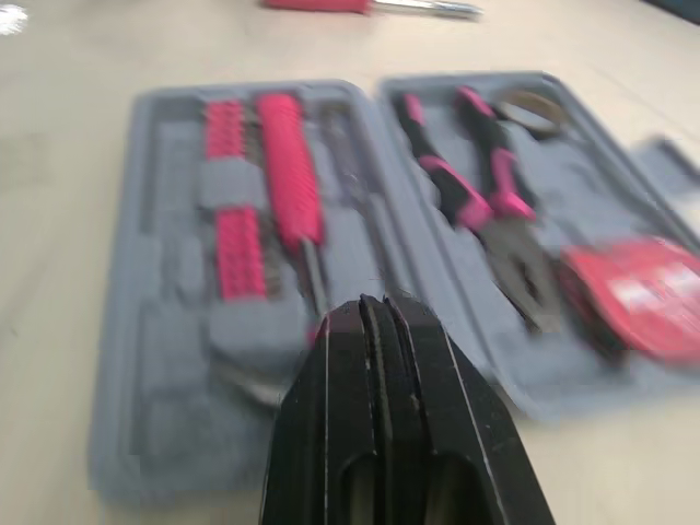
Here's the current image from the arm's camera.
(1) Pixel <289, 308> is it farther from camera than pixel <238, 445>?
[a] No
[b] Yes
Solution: [b]
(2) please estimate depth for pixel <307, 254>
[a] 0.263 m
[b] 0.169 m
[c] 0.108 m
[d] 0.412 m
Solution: [b]
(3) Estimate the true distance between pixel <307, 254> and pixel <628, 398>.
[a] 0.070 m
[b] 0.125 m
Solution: [b]
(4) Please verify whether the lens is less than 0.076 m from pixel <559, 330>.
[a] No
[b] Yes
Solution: [a]
